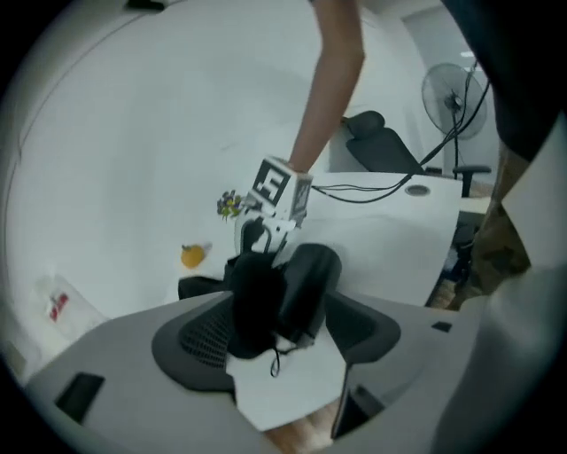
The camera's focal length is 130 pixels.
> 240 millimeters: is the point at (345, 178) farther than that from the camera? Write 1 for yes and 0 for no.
1
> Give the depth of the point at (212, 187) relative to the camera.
501 millimeters.
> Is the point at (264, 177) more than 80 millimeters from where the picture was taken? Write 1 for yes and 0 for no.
1
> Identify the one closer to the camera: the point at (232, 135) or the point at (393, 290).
The point at (393, 290).
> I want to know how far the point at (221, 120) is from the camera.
427 millimeters.
